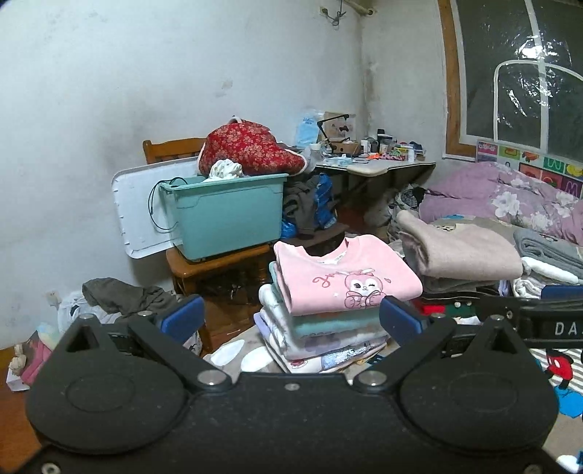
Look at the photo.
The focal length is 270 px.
the folded beige sweater at (459, 248) distance from viewpoint ... 415 millimeters
closer to viewer the cartoon bunny at (364, 288) vs the teal bin at (226, 215) ... the cartoon bunny
viewer distance to the spot at (496, 229) ... 1022 millimeters
the purple quilt at (510, 193) camera distance ... 1186 millimeters
the spot at (381, 171) z distance from camera ... 1248 millimeters
